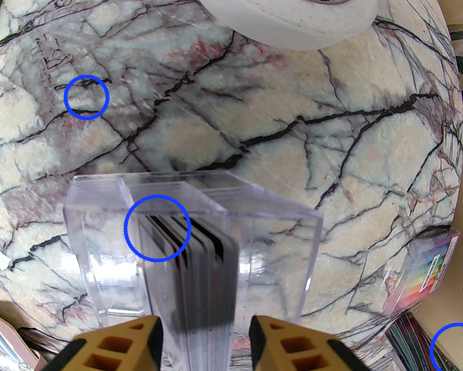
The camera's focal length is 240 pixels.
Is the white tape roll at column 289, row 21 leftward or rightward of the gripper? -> Right.
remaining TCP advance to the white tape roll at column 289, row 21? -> 2 inches.
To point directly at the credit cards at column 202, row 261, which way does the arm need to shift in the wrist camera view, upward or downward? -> Up.
